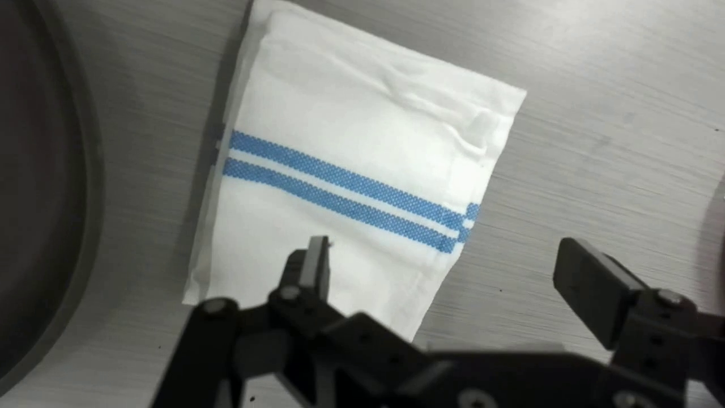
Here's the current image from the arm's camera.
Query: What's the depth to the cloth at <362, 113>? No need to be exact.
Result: 23 cm
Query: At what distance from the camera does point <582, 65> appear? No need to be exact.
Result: 25 cm
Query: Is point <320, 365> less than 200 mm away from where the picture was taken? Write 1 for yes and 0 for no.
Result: 1
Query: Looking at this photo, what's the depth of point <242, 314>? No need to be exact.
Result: 11 cm
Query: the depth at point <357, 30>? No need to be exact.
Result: 22 cm
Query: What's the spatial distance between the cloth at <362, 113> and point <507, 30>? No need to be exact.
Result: 10 cm
